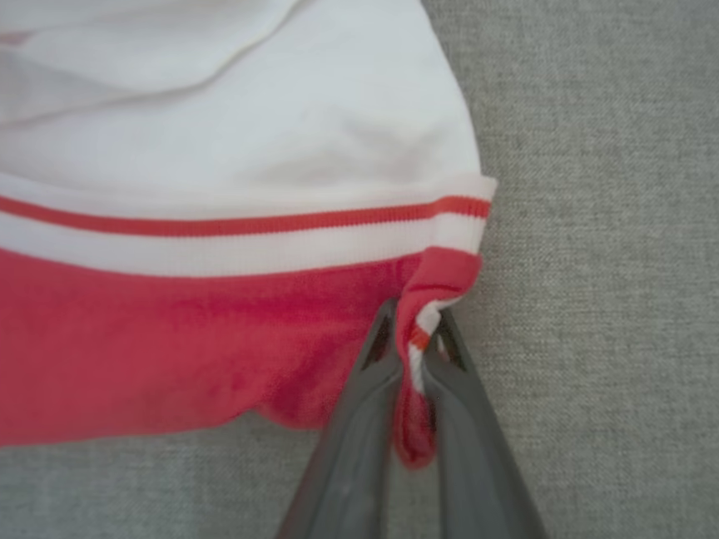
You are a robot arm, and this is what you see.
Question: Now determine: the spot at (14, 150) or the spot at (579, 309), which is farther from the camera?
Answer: The spot at (14, 150).

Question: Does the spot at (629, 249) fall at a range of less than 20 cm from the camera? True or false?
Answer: True.

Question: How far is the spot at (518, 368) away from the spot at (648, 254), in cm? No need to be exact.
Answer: Roughly 4 cm.

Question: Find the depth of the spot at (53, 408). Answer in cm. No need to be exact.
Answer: Roughly 10 cm.

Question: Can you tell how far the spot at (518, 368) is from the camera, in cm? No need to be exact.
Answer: Roughly 9 cm.

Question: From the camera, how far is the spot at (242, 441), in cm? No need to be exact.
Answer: Roughly 10 cm.

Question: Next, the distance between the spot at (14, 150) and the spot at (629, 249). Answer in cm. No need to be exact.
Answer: Roughly 16 cm.

